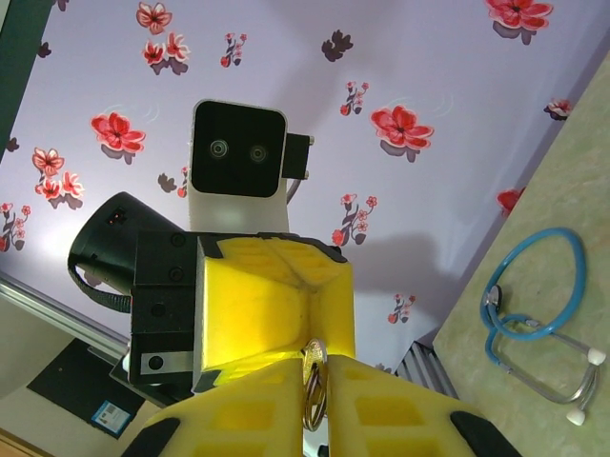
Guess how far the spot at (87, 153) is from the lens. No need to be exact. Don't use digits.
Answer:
Thirty inches
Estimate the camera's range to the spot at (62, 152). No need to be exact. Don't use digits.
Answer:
Thirty inches
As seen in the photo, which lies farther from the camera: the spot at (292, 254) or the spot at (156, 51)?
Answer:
The spot at (156, 51)
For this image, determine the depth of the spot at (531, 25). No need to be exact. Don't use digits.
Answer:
Twenty-five inches
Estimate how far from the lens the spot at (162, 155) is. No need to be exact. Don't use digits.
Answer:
Twenty-nine inches
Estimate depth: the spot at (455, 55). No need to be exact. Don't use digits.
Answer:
Twenty-six inches
